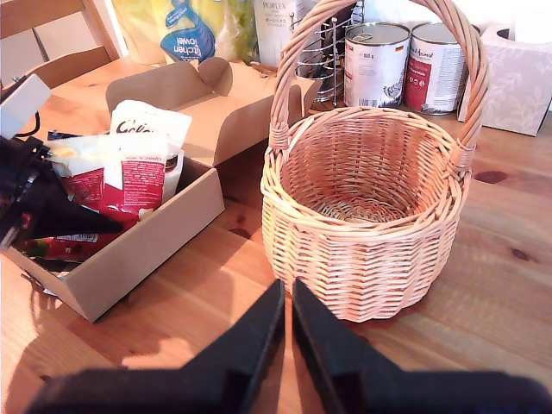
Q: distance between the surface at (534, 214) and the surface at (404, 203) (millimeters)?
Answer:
About 151 millimeters, straight-line.
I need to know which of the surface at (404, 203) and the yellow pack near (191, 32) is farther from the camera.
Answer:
The more distant is the yellow pack near (191, 32).
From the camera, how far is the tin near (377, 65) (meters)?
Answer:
0.604 meters.
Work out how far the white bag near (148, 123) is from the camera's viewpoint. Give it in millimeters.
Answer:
Roughly 489 millimeters.
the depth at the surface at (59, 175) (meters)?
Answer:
Estimated at 0.390 meters.
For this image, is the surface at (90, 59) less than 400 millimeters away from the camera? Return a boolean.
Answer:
false
